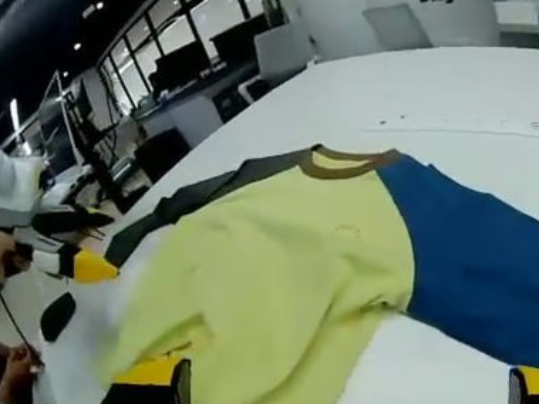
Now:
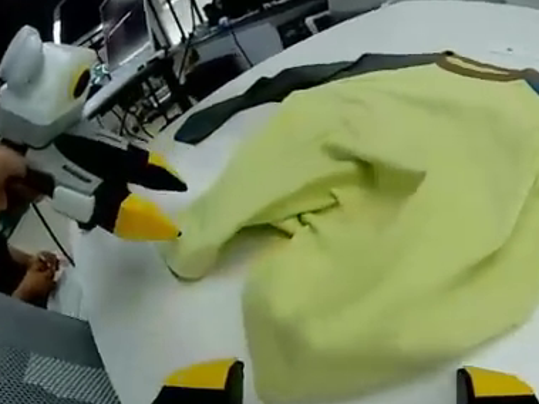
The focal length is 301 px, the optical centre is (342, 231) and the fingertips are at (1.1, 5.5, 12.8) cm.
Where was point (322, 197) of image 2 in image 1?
[180, 338]
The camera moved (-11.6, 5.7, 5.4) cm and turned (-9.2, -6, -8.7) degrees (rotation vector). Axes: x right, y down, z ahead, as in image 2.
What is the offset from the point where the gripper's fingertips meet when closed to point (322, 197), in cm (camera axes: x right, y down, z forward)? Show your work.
Match in image 1: (180, 338)
Lens distortion: too large to triangulate
Depth by eye ~ 20.0 cm
Right of the camera = (x - centre x) * depth / focal length = (322 - 342) * 20.0 / 301 = -1.3 cm
Down from the camera = (y - centre y) * depth / focal length = (197 - 231) * 20.0 / 301 = -2.3 cm
Offset = (right, down, depth) - fingertips = (-1.3, -2.3, 20.0) - (1.1, 5.5, 12.8) = (-2.4, -7.8, 7.2) cm
Is that point where the fingertips would close? no
